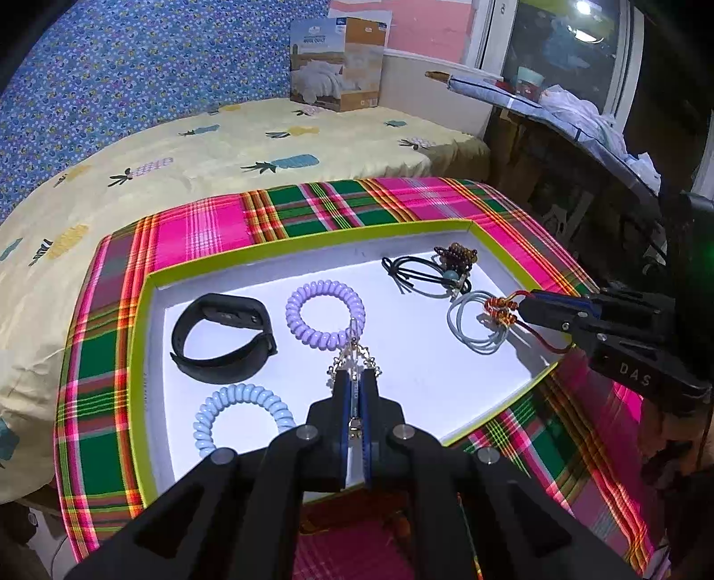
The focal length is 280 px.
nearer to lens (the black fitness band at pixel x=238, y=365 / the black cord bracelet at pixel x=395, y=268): The black fitness band
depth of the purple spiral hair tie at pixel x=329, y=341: 16.4 centimeters
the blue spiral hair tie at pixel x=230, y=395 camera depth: 13.0 centimeters
